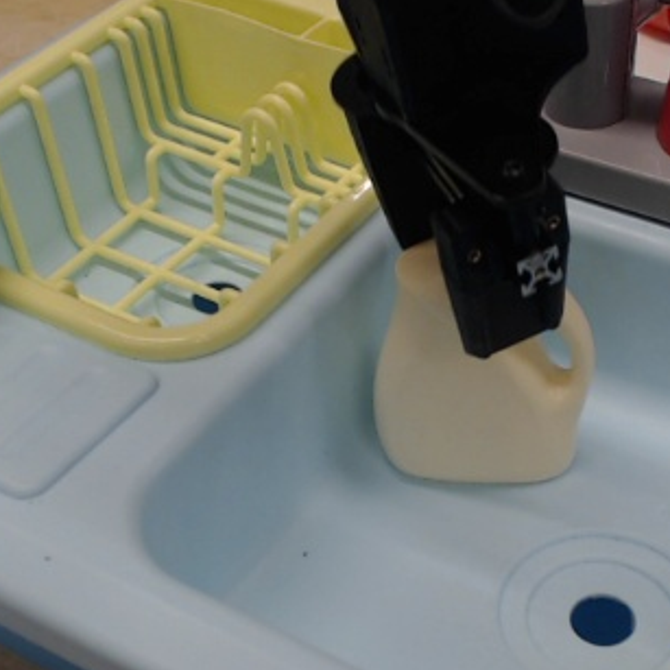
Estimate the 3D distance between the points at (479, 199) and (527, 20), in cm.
4.0
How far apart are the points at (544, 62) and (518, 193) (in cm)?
4.3
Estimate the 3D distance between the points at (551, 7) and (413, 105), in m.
0.037
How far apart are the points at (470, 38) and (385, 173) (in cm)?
6.9
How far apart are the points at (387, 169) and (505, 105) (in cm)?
6.3
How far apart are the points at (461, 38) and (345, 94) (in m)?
0.058
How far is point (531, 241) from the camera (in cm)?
28.9
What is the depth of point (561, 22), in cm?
29.6
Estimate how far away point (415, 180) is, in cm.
35.7
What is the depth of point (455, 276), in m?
0.305
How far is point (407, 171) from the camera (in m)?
0.354
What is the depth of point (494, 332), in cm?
33.1
